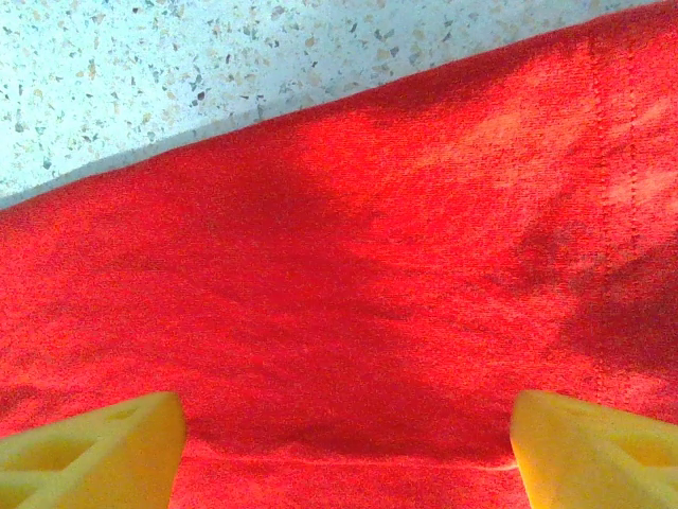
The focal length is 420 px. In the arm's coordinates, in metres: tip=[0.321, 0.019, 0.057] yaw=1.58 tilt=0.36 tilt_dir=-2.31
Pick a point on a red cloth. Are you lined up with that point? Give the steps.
Red cloth: at (346, 276)
Spot straight below the gripper: (382, 338)
Error right in the picture ≈ -0.011 m
Error up in the picture ≈ 0.020 m
Picture right, in the arm's axes = (cos(yaw), sin(yaw)) = (cos(1.58), sin(1.58)) = (-0.009, 1.000)
Picture up, in the arm's axes = (-sin(yaw), cos(yaw)) = (-1.000, -0.009)
Move = error right × picture right + error up × picture up = -0.011 × (-0.009, 1.000) + 0.020 × (-1.000, -0.009) = (-0.020, -0.011) m
Goal = tip + move = (0.321, 0.019) + (-0.020, -0.011) = (0.301, 0.008) m
Distance to move = √((-0.020)² + (-0.011)²) = 0.023 m
Lined up (within 0.02 m)? 0.023 ≥ 0.02, so no
